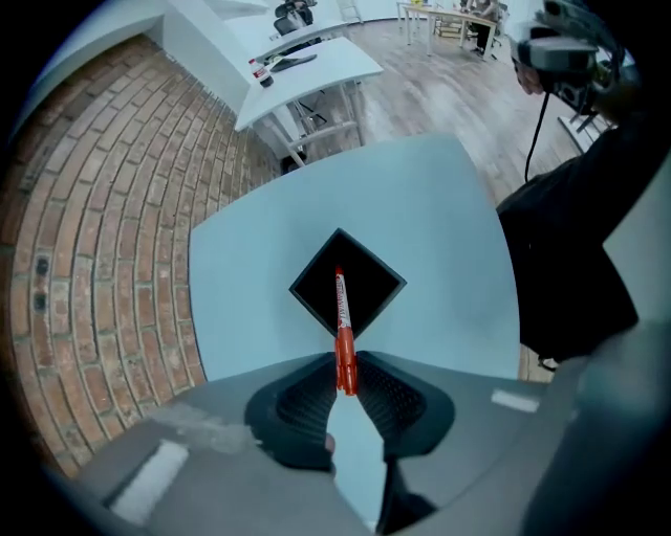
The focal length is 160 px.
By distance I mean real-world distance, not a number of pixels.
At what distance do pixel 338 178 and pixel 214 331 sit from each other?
0.479 metres

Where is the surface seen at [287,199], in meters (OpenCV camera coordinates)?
(-0.106, -0.152, 0.310)

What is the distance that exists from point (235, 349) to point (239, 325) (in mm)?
68

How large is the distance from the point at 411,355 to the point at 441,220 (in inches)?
8.98

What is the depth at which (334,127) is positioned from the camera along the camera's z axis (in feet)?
1.780

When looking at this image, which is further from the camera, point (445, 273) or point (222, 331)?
point (222, 331)

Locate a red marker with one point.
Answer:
(342, 319)

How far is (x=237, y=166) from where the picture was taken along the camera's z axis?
0.658 metres

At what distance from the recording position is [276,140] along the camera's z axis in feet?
3.053

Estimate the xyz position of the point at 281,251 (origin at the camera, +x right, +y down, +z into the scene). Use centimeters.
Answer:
(-11.1, -3.9, 30.2)

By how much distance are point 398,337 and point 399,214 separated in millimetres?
204

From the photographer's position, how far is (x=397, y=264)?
9.60 inches

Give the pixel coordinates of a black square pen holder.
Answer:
[367, 274]

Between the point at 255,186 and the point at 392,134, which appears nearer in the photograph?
the point at 255,186

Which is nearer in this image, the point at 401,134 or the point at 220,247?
the point at 220,247

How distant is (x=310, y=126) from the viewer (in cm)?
105.2

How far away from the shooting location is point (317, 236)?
0.285 meters

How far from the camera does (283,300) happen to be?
293 mm

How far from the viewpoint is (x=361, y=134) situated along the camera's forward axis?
1.070 meters
